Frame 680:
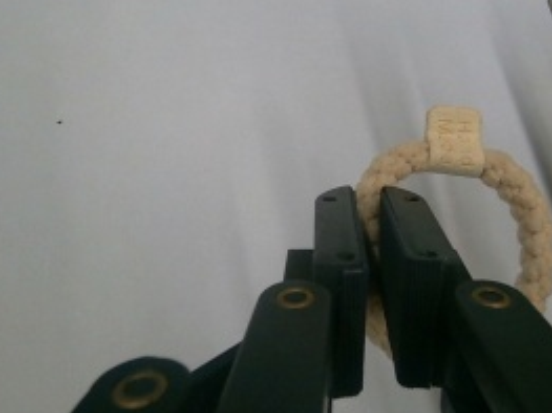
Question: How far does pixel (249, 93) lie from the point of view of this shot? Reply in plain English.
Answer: I'd estimate 7.6 in.

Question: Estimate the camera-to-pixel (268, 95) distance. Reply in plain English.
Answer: Maybe 7.6 in.

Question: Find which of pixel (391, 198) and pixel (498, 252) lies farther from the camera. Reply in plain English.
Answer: Pixel (498, 252) is farther.

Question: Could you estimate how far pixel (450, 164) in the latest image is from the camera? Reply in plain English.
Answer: I'd say 3.4 in.

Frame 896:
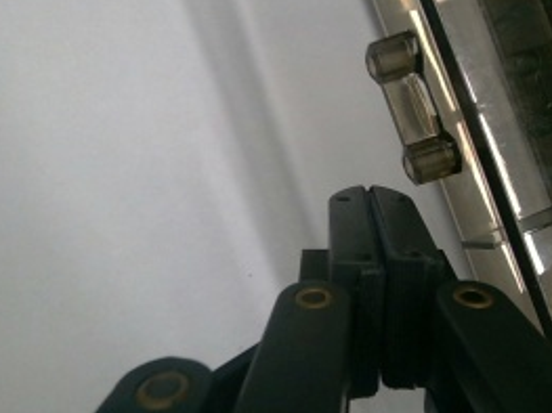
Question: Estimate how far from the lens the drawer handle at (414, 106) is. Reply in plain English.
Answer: It's about 4.0 in away.

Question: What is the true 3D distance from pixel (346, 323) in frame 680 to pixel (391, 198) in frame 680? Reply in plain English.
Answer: approx 1.0 in

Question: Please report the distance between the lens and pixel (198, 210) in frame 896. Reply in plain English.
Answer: Approximately 7.0 in.

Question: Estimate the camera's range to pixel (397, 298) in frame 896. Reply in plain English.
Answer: About 3.0 in.

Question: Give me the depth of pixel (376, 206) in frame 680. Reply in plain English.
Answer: Estimated at 3.5 in.

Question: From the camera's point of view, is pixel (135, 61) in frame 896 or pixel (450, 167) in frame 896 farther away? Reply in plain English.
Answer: Pixel (135, 61) in frame 896.

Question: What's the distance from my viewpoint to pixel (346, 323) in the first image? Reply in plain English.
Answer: Close to 2.8 in.

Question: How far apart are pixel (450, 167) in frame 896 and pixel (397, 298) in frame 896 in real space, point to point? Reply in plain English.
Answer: approx 1.5 in

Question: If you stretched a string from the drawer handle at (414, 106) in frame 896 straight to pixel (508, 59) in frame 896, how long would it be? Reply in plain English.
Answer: Close to 4.4 in.

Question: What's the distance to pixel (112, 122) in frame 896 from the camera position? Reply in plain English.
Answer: I'd estimate 7.0 in.

